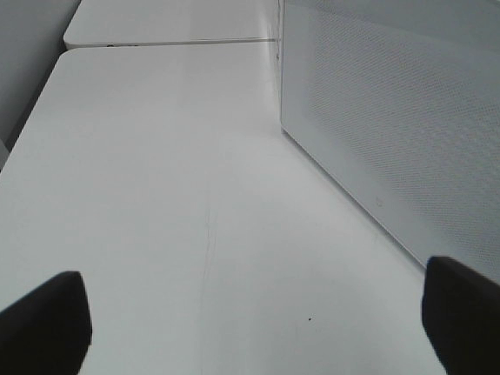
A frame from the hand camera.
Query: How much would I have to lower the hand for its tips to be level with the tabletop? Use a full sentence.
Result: To bring its tips level with the tabletop, the hand must descend 9.4 in.
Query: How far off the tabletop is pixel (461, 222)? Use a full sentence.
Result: Pixel (461, 222) is 3.3 in above the tabletop.
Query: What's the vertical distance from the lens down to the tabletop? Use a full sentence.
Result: The camera is 13.7 in above the tabletop.
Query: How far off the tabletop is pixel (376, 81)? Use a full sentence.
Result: Measured up from the tabletop, pixel (376, 81) is at 5.7 in.
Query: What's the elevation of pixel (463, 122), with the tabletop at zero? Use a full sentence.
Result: Measured up from the tabletop, pixel (463, 122) is at 6.3 in.
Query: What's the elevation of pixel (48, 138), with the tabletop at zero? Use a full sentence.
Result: Measured up from the tabletop, pixel (48, 138) is at 0.0 in.
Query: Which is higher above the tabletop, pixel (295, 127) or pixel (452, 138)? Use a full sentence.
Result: Of pixel (295, 127) and pixel (452, 138), pixel (452, 138) is higher.
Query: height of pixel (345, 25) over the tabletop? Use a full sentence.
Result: Measured up from the tabletop, pixel (345, 25) is at 6.8 in.
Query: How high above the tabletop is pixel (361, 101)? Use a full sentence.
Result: Relative to the tabletop, the height of pixel (361, 101) is 4.7 in.
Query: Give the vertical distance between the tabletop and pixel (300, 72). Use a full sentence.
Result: Measured up from the tabletop, pixel (300, 72) is at 3.9 in.
